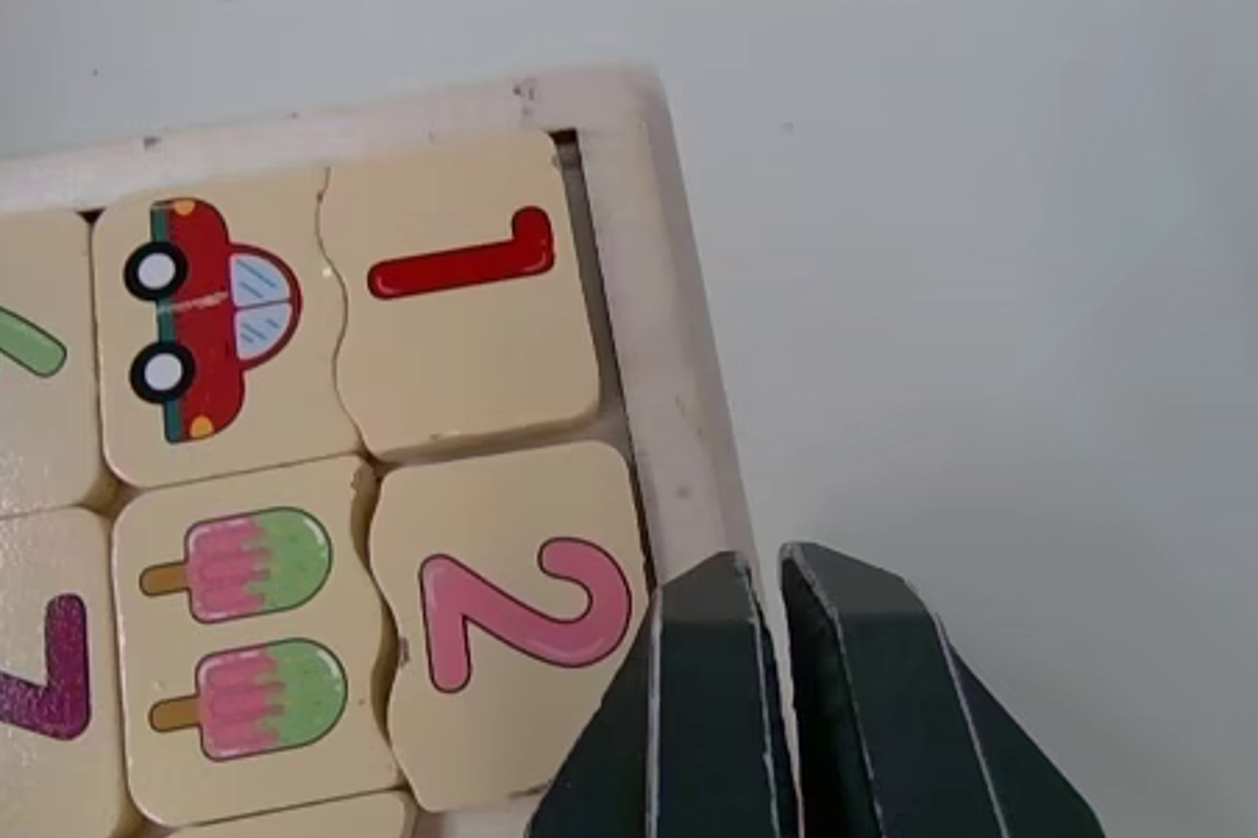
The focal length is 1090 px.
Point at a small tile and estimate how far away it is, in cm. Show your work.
Position in the image: (446, 238)
Edges: (351, 314), (581, 272)
Apparent size = √((581 − 351)² + (314 − 272)²) = 234 px
Real size ≈ 2.5 cm
Depth = focal length × real size ÷ apparent size = 1090 × 2.5 ÷ 234 = 11.6 cm
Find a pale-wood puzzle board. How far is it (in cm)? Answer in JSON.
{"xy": [265, 460], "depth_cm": 11.5}
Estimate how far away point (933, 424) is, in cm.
11.5
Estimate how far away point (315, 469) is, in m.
0.114
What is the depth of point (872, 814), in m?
0.066
